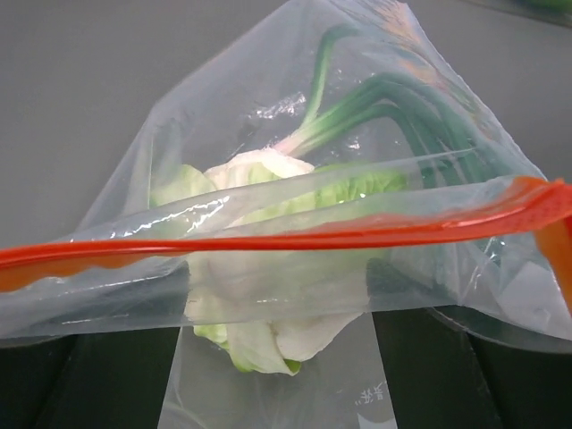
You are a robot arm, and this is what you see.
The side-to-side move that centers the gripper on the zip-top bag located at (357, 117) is 2.3 inches right.
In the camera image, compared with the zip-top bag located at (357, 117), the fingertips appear lower.
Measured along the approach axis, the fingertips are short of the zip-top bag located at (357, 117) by 5.9 inches.
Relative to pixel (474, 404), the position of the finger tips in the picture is higher.
